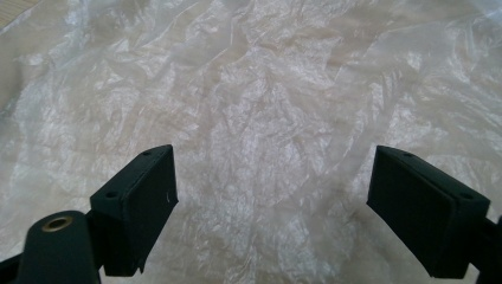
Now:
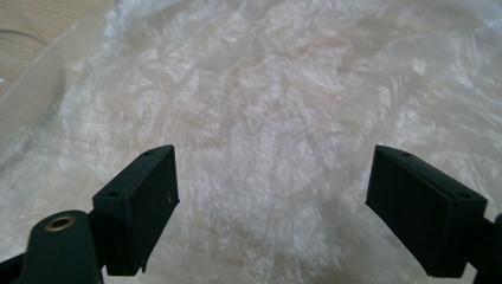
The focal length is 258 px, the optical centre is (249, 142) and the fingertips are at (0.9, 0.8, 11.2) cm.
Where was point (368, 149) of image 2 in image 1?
[360, 153]
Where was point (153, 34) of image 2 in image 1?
[123, 23]
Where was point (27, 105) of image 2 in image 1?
out of view
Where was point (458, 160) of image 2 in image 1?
[456, 164]
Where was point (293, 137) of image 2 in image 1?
[278, 140]
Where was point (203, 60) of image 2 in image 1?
[180, 53]
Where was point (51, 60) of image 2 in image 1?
[4, 53]
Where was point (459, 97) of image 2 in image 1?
[456, 94]
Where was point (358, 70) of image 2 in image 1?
[348, 64]
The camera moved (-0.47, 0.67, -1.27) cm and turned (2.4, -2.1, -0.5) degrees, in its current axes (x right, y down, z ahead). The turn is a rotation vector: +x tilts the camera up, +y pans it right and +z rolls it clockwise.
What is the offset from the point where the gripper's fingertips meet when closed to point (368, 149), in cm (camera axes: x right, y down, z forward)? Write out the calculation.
In image 1: (360, 153)
Lens distortion: small
Corrected for the turn = (360, 153) rotated by (-2.4, 2.1, 0.5) degrees = (372, 165)
Shift in y = 165 − 149 = 16 px
Pixels from centre = 165 − 142 = 23 px
Depth = (focal length × move down − pixels from centre × move ahead) ÷ shift = (258 × 0.67 − 23 × (-1.27)) ÷ 16 = (172.86 − (-29.21)) ÷ 16 = 202.07 ÷ 16 = 12.6 cm
Right of the camera = (x − centre x) × depth ÷ focal length = (368 − 249) × 12.6 ÷ 258 = 5.8 cm
Down from the camera = (y − centre y) × depth ÷ focal length = (149 − 142) × 12.6 ÷ 258 = 0.3 cm
From the fingertips = (right, down, depth) − fingertips = (5.8, 0.3, 12.6) − (0.9, 0.8, 11.2) = (4.9, -0.5, 1.4) cm
Would the fingertips close on that exact spot? maybe
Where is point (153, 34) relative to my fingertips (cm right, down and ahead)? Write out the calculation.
In image 1: (123, 23)
Lens distortion: small
Corrected for the turn = (123, 23) rotated by (-2.4, 2.1, 0.5) degrees = (138, 37)
Shift in x = 138 − 153 = -15 px
Pixels from centre = 138 − 249 = -111 px
Depth = (focal length × move right − pixels from centre × move ahead) ÷ shift = (258 × (-0.47) − (-111) × (-1.27)) ÷ (-15) = (-121.26 − 140.97) ÷ (-15) = -262.23 ÷ (-15) = 17.5 cm
Right of the camera = (x − centre x) × depth ÷ focal length = (153 − 249) × 17.5 ÷ 258 = -6.5 cm
Down from the camera = (y − centre y) × depth ÷ focal length = (34 − 142) × 17.5 ÷ 258 = -7.3 cm
From the fingertips = (right, down, depth) − fingertips = (-6.5, -7.3, 17.5) − (0.9, 0.8, 11.2) = (-7.4, -8.1, 6.3) cm
Would the fingertips close on that exact spot? no
